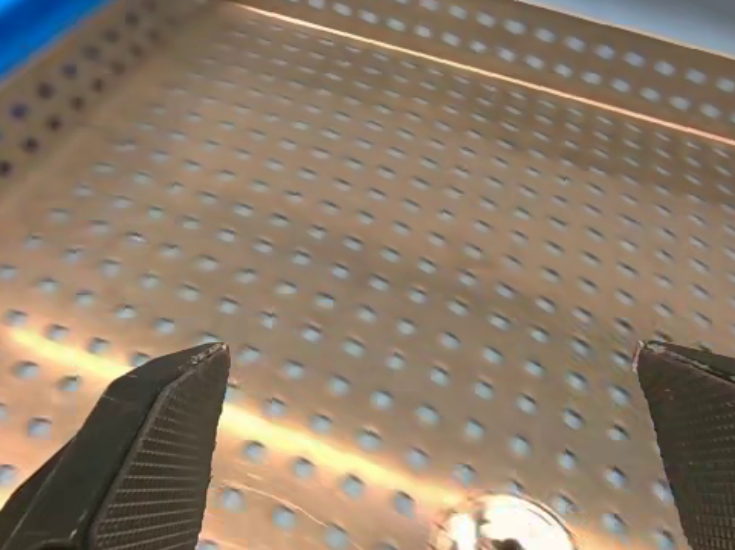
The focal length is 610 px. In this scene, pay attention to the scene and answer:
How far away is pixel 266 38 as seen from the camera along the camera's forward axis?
34.7 cm

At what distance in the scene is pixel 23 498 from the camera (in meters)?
0.06

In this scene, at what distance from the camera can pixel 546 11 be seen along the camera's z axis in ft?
1.06

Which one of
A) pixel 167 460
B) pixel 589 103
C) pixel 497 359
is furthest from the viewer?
pixel 589 103

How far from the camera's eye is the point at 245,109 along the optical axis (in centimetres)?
30.5

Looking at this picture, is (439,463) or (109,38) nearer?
(439,463)

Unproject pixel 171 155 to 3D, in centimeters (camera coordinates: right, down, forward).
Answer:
(-8.9, -5.4, 27.4)

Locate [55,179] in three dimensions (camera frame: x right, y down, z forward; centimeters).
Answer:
(-13.2, -4.0, 25.4)

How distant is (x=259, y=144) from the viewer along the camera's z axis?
0.942ft

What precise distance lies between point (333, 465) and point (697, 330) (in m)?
0.16

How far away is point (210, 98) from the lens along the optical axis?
0.31 meters

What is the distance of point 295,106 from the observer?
0.31m

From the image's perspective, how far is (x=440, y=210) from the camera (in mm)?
276

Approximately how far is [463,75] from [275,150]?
0.13 metres

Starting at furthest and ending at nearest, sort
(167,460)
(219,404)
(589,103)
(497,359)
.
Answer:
1. (589,103)
2. (497,359)
3. (219,404)
4. (167,460)

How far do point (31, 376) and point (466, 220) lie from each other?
183mm

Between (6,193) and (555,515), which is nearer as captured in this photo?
(555,515)

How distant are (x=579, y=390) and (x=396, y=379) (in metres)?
0.07

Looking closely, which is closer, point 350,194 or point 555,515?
point 555,515

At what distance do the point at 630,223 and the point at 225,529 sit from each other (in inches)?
8.89

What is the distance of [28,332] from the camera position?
20.5cm

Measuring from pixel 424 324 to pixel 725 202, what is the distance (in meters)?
0.18

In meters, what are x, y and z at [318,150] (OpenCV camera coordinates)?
(-0.024, -0.059, 0.292)
